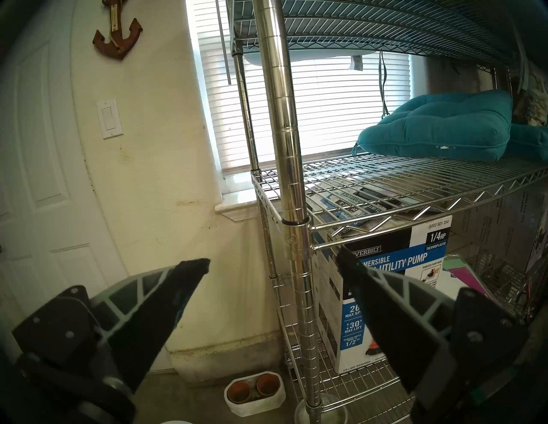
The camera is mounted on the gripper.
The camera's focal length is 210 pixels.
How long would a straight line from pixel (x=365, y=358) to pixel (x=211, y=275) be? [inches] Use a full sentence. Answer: Pixel (x=211, y=275) lies at a distance from pixel (x=365, y=358) of about 22.6 inches.
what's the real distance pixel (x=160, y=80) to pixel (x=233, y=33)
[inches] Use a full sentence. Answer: The Euclidean distance from pixel (x=160, y=80) to pixel (x=233, y=33) measures 11.0 inches.
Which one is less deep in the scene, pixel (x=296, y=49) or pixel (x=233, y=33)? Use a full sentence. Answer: Between pixel (x=296, y=49) and pixel (x=233, y=33), the one closer to the camera is pixel (x=233, y=33).
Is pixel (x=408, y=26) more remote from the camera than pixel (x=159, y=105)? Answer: no
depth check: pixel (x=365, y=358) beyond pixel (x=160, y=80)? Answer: no
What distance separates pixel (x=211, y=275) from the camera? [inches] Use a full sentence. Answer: In this image, the depth of pixel (x=211, y=275) is roughly 30.1 inches.
